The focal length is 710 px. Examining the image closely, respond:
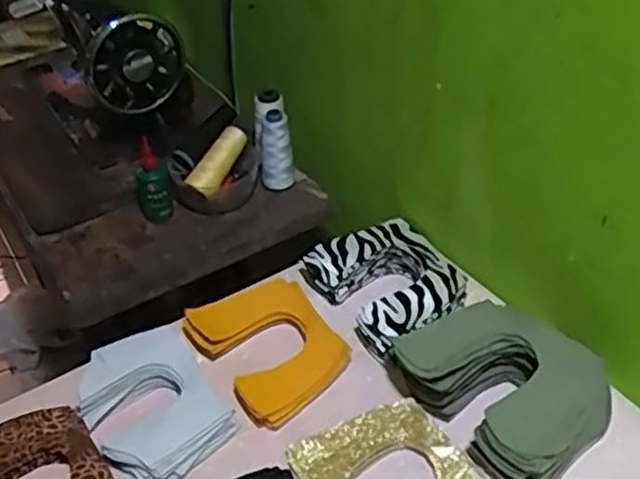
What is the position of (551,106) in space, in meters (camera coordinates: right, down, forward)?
(0.219, -0.127, 0.704)

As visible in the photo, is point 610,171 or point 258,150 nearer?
point 610,171

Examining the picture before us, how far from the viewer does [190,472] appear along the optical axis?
66.1 centimetres

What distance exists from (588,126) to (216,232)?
0.489 meters

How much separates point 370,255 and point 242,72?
485 millimetres

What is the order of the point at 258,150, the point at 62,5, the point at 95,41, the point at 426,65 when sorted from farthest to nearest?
the point at 62,5 → the point at 258,150 → the point at 95,41 → the point at 426,65

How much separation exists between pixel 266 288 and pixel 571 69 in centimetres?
38.4

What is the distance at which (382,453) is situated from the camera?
2.209ft

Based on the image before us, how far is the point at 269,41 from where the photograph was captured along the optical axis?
1.080 metres

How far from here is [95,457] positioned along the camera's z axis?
0.647m

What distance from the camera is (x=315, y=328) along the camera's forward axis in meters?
0.756

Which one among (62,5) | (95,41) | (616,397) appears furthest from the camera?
(62,5)

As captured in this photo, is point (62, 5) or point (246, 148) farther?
point (62, 5)

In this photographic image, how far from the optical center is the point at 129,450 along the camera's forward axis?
65.6 centimetres

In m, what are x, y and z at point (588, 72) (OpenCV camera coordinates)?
(0.233, -0.145, 0.646)

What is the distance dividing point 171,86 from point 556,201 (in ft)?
1.802

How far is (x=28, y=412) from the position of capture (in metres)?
0.694

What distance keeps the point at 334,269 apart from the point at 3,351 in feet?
3.987

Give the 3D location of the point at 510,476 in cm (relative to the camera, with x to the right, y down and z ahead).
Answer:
(16.0, 20.1, 61.9)

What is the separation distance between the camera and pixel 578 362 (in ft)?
2.192

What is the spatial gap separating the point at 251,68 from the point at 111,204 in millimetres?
323

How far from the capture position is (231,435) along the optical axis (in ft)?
2.268

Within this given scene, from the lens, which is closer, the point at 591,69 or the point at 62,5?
the point at 591,69
